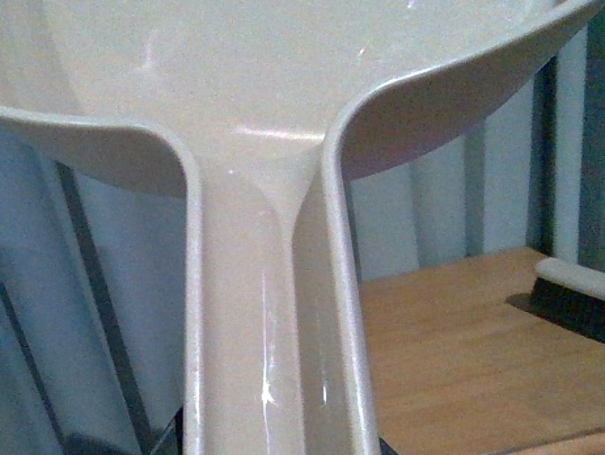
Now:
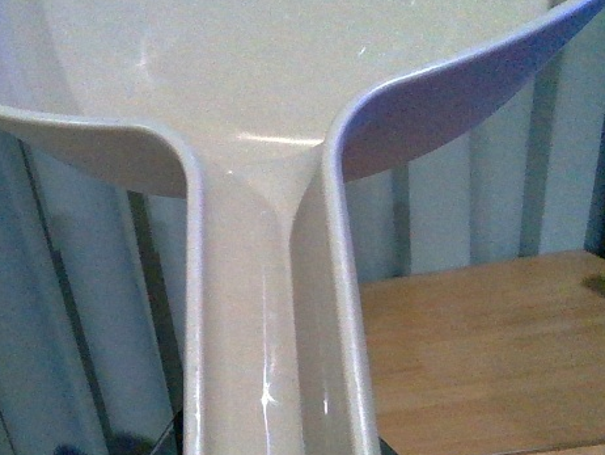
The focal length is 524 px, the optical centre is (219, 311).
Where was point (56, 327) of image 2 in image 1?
[11, 360]
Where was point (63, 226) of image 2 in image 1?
[6, 259]
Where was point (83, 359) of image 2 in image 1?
[41, 391]
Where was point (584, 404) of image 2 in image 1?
[528, 405]
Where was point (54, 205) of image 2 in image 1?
out of view
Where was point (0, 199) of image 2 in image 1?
out of view
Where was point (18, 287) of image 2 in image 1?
out of view
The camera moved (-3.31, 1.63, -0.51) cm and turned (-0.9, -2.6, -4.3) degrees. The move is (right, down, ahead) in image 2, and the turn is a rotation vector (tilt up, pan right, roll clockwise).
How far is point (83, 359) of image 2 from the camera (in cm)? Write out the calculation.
In image 1: (41, 391)
Lens distortion: small
Corrected for the turn = (41, 391) rotated by (0.9, 2.6, 4.3) degrees = (62, 369)
Disparity in x = 62 − 83 = -21 px
Pixels from centre = 62 − 219 = -157 px
Depth = (focal length × move right − pixels from centre × move ahead) ÷ disparity = (524 × (-3.31) − (-157) × (-0.51)) ÷ (-21) = (-1734.44 − 80.07) ÷ (-21) = -1814.51 ÷ (-21) = 86.4 cm
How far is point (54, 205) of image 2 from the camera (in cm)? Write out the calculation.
In image 1: out of view, so can't triangulate
Depth ≈ 69.8 cm
